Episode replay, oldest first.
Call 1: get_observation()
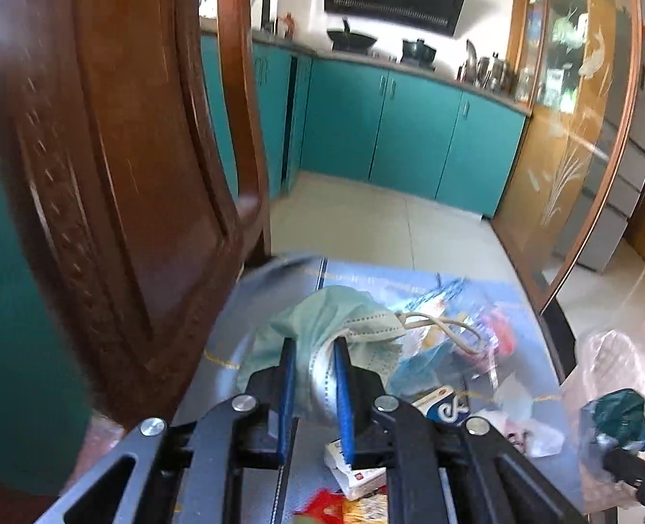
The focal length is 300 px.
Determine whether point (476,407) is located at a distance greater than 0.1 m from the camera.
Yes.

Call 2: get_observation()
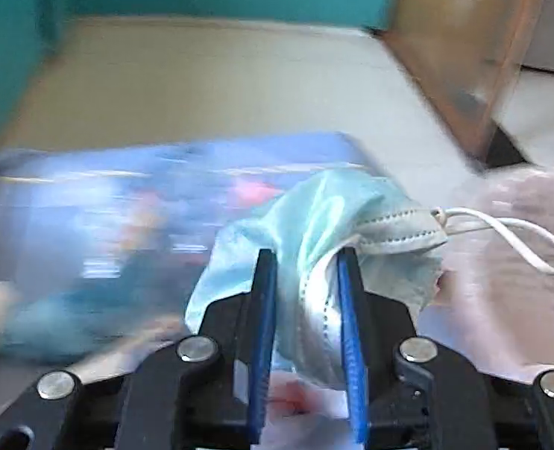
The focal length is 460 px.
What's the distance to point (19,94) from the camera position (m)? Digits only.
1.08

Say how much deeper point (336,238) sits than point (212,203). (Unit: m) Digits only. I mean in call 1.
1.04

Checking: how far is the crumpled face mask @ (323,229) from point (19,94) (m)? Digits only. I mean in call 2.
1.25

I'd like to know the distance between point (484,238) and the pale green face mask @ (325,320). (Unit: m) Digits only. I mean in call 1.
1.66

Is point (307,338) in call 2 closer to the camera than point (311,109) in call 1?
Yes.

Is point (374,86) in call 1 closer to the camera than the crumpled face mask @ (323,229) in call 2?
No.

